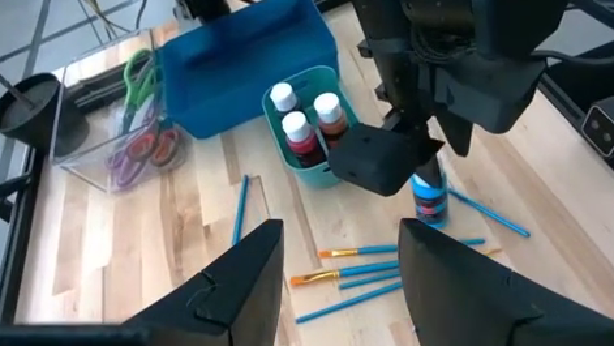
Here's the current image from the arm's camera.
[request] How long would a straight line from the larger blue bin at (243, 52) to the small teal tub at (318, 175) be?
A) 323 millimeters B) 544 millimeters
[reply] A
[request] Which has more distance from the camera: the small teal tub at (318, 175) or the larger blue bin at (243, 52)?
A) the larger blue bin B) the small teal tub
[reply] A
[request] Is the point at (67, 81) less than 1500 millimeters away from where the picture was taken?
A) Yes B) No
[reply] A
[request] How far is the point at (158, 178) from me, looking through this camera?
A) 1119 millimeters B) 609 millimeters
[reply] B
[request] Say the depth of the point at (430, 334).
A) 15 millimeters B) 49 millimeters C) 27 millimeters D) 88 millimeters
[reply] D
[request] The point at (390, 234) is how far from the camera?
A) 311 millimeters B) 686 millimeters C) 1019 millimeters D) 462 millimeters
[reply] D
